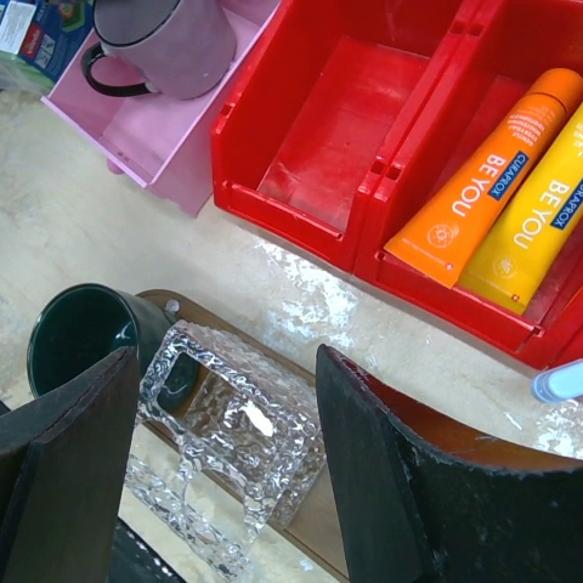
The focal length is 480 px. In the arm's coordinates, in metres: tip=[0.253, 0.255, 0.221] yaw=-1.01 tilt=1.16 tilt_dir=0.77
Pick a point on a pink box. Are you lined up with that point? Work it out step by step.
Pink box: pixel (153, 136)
Where the gripper would land if lowered vertically: (355, 388)
Error right in the image ≈ -0.165 m
Error up in the image ≈ 0.230 m
Image right, in the arm's axes = (cos(yaw), sin(yaw)) = (cos(-1.01), sin(-1.01)) = (0.532, -0.847)
Image up, in the arm's axes = (-sin(yaw), cos(yaw)) = (0.847, 0.532)
Move = error right * image right + error up * image up = -0.165 * (0.532, -0.847) + 0.230 * (0.847, 0.532) = (0.107, 0.262) m
Target = tip + move = (0.253, 0.255) + (0.107, 0.262) = (0.360, 0.517) m
Distance to move = sqrt(0.107^2 + 0.262^2) = 0.283 m
Lined up (within 0.02 m)? 0.283 >= 0.02, so no
